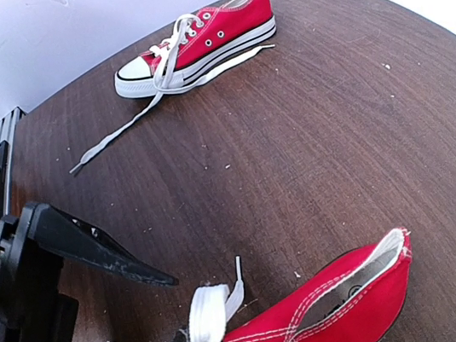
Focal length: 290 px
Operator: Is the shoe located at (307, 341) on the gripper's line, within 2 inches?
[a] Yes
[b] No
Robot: b
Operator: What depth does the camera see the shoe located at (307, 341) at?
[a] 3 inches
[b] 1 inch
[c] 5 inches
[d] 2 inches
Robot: c
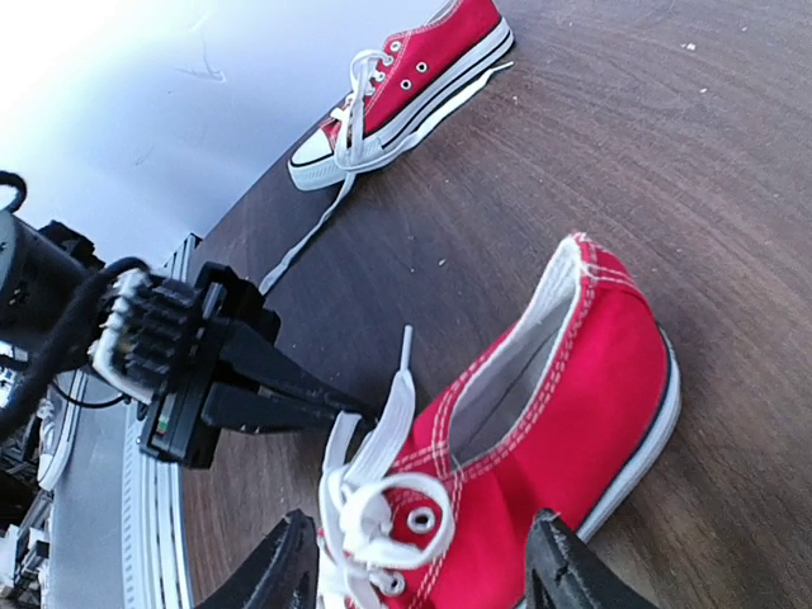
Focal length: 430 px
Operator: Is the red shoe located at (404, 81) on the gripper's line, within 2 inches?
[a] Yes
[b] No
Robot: b
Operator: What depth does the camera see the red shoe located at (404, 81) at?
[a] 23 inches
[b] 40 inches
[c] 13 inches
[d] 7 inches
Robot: c
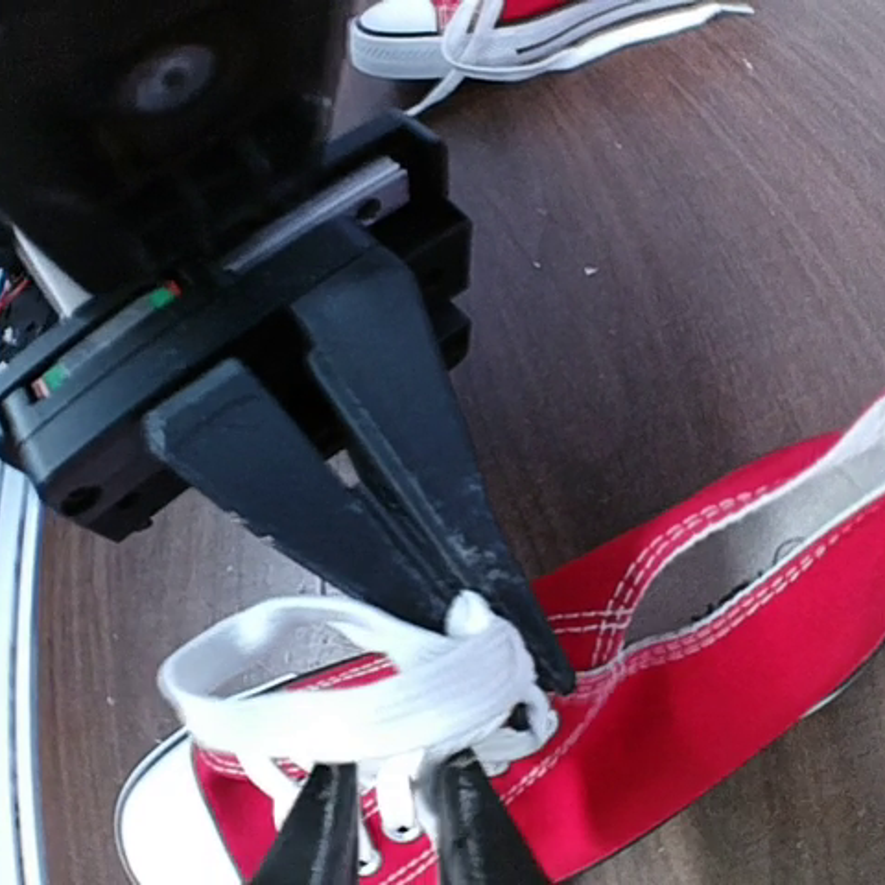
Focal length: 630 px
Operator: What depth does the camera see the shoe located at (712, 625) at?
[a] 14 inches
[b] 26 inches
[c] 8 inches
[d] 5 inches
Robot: d
